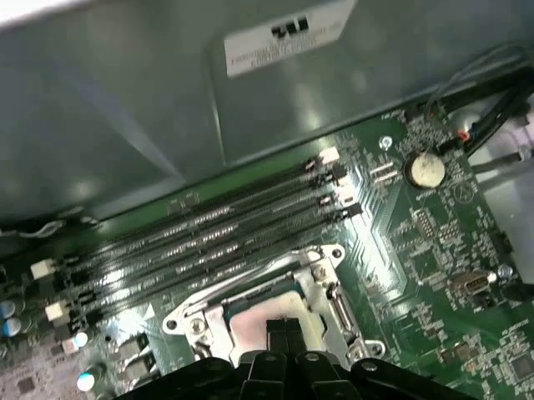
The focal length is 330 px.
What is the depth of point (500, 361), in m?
0.18
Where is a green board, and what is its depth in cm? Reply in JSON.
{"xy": [434, 250], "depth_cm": 18.6}
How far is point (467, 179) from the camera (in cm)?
19.3
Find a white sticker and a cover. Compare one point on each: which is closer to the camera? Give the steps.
White sticker: at (288, 38), depth ≈ 7.4 cm
Cover: at (329, 287), depth ≈ 17.4 cm
Depths: 7.4 < 17.4
Closer: white sticker
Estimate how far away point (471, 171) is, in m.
0.19
